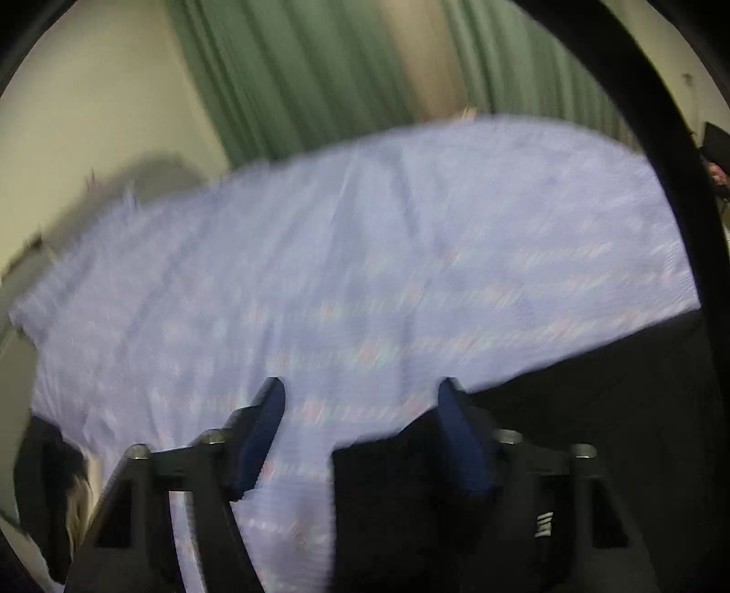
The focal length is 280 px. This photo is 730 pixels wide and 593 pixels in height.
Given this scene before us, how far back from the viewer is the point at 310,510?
159 millimetres

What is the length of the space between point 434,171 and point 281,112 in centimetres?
164.5

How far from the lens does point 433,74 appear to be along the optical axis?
1262 millimetres

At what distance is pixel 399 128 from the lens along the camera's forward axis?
1594 millimetres

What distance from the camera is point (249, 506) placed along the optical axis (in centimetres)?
16.7

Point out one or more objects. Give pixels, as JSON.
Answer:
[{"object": "small white label", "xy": [545, 523]}]

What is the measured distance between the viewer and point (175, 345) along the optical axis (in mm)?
342

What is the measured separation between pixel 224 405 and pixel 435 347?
0.210 metres

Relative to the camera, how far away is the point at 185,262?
1.867 ft

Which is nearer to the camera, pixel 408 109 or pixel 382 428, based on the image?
pixel 382 428

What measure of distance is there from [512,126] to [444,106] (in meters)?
0.899

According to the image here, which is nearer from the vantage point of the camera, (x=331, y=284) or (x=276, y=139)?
(x=331, y=284)

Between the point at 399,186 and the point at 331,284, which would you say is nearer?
the point at 331,284

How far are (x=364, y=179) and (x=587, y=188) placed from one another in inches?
18.59

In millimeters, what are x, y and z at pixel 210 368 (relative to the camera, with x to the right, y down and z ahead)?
(-176, 71, 287)

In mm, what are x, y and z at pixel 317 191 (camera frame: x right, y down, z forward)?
(-106, -275, 620)

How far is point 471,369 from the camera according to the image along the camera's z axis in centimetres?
20.7

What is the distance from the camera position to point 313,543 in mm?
140
